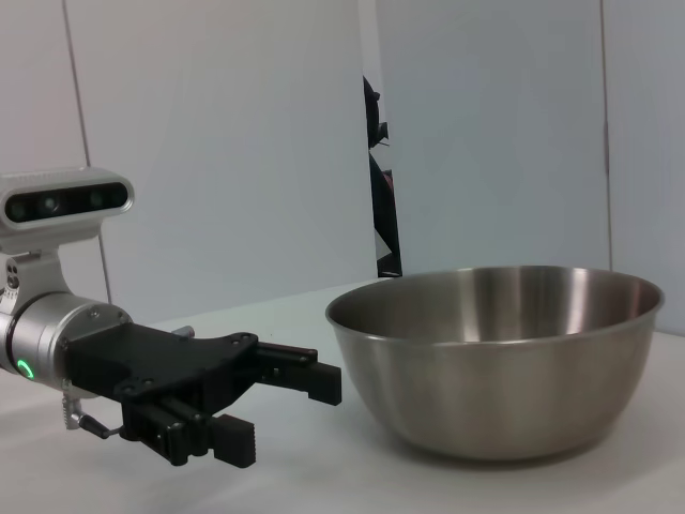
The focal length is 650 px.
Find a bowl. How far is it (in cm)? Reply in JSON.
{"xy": [476, 363], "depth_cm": 35.0}
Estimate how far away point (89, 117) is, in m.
0.78
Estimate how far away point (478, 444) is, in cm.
37.6
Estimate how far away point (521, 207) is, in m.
0.74
